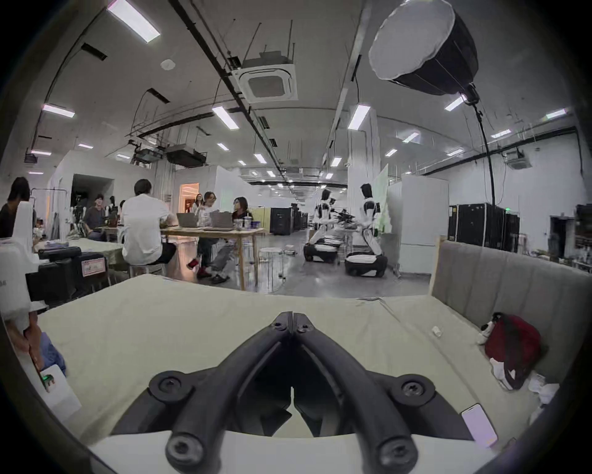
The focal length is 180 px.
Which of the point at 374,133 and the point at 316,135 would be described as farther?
the point at 316,135

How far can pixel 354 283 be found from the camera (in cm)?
242.1

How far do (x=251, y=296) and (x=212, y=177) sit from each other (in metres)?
6.843

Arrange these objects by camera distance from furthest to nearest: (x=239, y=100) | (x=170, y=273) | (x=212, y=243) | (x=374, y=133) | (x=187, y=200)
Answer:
(x=187, y=200), (x=374, y=133), (x=239, y=100), (x=212, y=243), (x=170, y=273)

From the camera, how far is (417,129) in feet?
16.800

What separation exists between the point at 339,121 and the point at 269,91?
4297 millimetres

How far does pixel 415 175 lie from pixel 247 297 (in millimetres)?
3078

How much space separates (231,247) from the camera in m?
2.517

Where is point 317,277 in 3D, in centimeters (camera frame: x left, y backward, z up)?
(-32.8, -266.7, -62.6)

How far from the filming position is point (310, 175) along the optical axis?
857.9 cm

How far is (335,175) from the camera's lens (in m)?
8.122

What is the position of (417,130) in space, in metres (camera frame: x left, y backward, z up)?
(-4.929, -5.116, 4.338)

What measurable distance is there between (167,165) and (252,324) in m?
8.146

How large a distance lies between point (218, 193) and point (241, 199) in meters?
4.746

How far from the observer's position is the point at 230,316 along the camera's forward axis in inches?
26.00

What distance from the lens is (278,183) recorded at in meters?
8.130

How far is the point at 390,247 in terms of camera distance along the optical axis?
3.103m

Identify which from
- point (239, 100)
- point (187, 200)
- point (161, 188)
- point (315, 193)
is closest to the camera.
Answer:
point (239, 100)

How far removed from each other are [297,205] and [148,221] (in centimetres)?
731.6

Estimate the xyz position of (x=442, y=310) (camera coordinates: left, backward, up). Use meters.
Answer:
(-0.750, -0.642, -0.374)

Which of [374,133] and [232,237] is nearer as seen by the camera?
[232,237]

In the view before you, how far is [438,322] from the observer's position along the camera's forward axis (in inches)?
21.70

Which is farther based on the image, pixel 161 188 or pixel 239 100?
pixel 161 188
